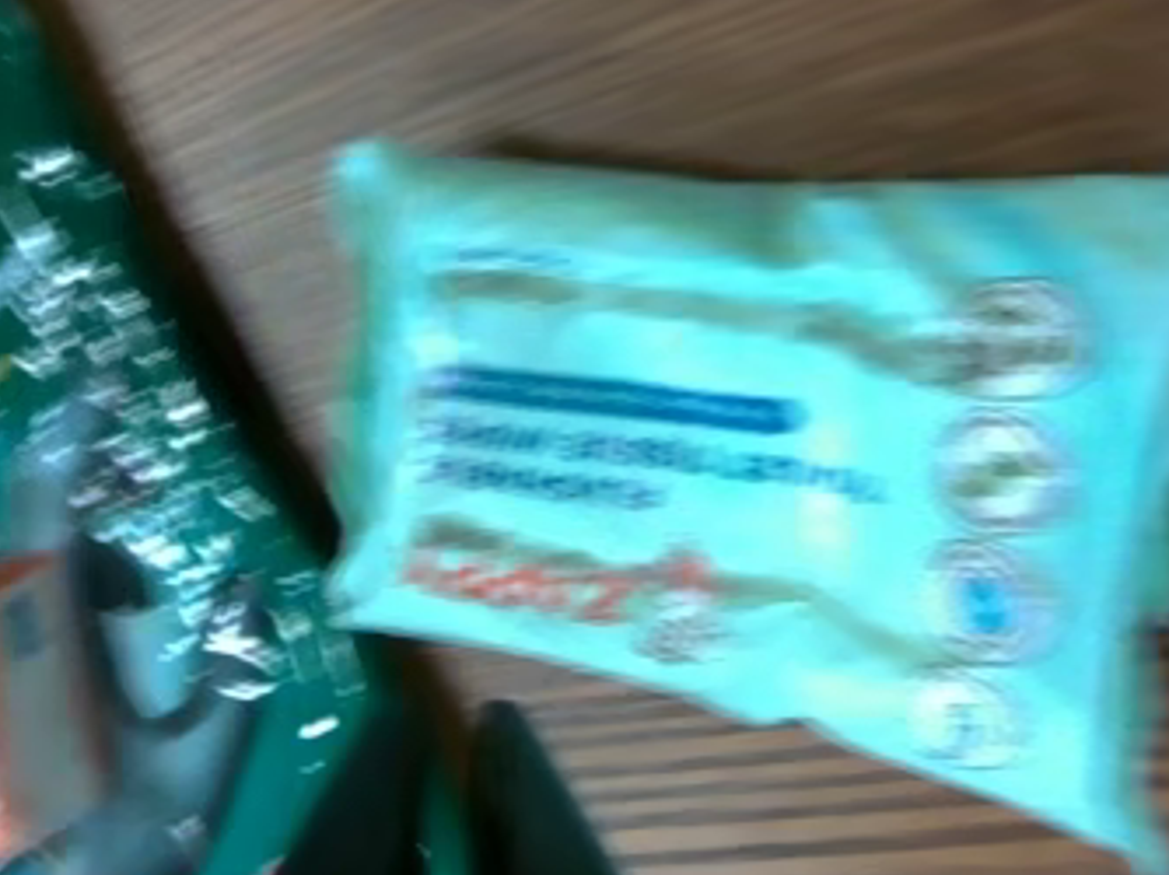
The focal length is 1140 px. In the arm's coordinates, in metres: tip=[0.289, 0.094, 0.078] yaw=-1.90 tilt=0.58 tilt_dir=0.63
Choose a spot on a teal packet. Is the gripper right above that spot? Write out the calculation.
Teal packet: pixel (789, 432)
Where the gripper would land: (680, 549)
Error right in the picture ≈ 0.014 m
Error up in the picture ≈ 0.017 m
Picture right, in the arm's axes = (cos(yaw), sin(yaw)) = (cos(-1.90), sin(-1.90)) = (-0.323, -0.946)
Picture up, in the arm's axes = (-sin(yaw), cos(yaw)) = (0.946, -0.323)
Move = error right * picture right + error up * picture up = 0.014 * (-0.323, -0.946) + 0.017 * (0.946, -0.323) = (0.012, -0.019) m
New position = tip + move = (0.289, 0.094) + (0.012, -0.019) = (0.301, 0.075) m
Length of the move = sqrt(0.012^2 + (-0.019)^2) = 0.022 m
Lined up (within 0.02 m)? 0.022 >= 0.02, so no
